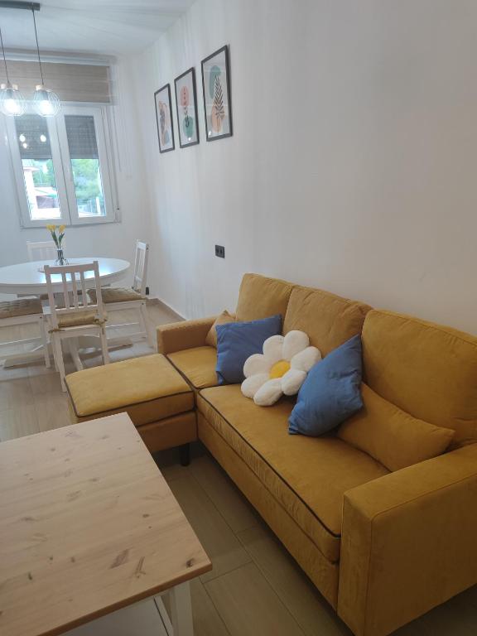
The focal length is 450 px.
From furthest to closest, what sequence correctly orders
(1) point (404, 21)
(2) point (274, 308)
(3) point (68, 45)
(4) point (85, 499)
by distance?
(3) point (68, 45), (2) point (274, 308), (1) point (404, 21), (4) point (85, 499)

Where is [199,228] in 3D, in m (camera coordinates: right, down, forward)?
(-0.35, -0.80, 4.02)

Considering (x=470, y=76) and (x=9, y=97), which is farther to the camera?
(x=9, y=97)

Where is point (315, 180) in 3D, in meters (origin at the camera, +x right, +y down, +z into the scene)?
(0.42, -0.74, 2.40)

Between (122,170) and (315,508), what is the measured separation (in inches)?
187

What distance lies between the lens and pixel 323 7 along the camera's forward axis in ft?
7.00

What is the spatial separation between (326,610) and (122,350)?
2.88 metres

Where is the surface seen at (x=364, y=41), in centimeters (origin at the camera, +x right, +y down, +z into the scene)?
(55, -120, 194)

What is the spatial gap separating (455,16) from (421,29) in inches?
5.7

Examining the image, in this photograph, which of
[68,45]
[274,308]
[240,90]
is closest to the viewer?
[274,308]

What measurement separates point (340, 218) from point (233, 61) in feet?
4.93

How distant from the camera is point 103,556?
1204 mm

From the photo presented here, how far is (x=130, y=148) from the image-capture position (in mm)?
5207

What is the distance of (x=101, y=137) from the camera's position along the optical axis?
506 cm

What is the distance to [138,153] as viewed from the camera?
5254 mm

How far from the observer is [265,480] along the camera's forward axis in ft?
5.45

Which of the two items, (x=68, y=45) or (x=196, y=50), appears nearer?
(x=196, y=50)

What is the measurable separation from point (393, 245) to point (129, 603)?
1.65m

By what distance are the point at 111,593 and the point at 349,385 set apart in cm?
103

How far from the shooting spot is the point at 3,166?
4680 millimetres

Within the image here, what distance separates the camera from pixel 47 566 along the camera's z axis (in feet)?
3.87

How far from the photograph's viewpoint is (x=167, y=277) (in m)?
5.12

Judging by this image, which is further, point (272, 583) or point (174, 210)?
point (174, 210)
